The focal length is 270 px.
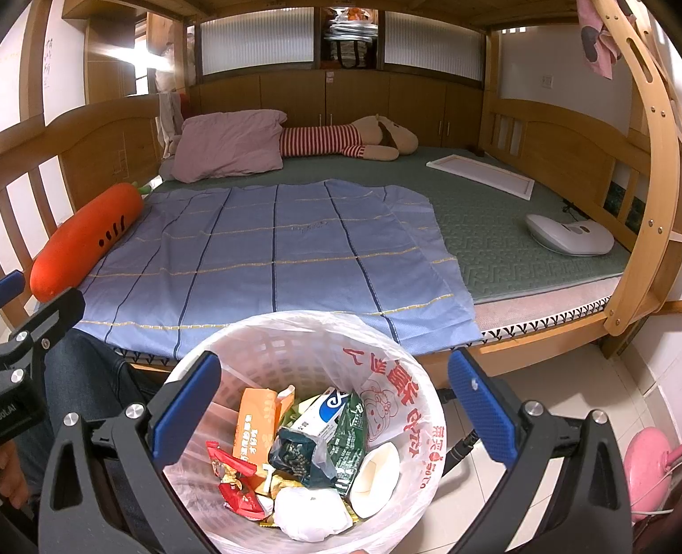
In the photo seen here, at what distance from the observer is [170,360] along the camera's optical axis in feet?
1.178

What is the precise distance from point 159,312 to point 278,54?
161.1 cm

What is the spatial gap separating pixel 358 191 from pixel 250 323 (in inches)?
24.17

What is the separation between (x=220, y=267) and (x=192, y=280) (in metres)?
0.063

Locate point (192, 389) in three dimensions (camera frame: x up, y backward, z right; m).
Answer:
(-0.040, -0.081, -0.052)

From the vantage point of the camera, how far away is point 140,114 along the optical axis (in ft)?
2.618

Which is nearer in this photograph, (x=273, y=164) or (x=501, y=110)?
(x=273, y=164)

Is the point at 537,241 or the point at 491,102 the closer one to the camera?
the point at 537,241

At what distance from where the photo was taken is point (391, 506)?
19.1cm

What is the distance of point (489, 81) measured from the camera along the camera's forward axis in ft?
4.083

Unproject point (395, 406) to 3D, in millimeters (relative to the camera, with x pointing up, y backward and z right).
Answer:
(-145, -280, 62)

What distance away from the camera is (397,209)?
2.312 feet

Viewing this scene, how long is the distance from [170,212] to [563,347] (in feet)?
3.722

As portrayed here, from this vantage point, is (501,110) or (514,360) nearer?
(514,360)

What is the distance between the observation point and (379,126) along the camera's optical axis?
3.949 feet

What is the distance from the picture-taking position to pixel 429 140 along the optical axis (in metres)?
1.540

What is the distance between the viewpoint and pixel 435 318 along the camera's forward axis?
40.7 centimetres
